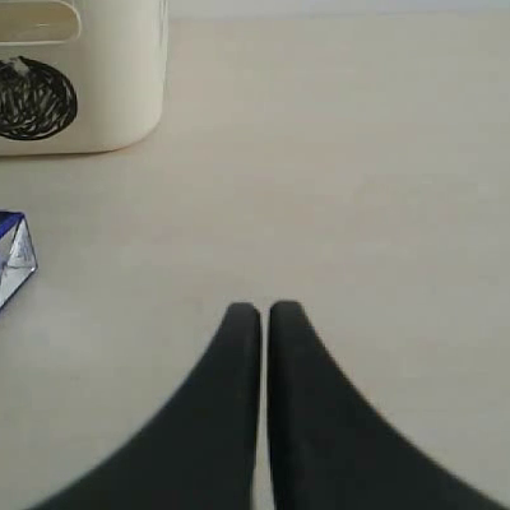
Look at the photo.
Input: Compute the up-down displacement of the circle-marked bin at (28, 0) from the gripper's pointing axis in the gripper's frame. Answer in millimetres.
Output: 39 up
Input: How far does the arm still need to advance before the fingertips are even with the circle-marked bin at (28, 0) (millimetres)? Digits only.
Output: 294
Input: Should the TCP slide left or right to align with the circle-marked bin at (28, 0)?
Output: left
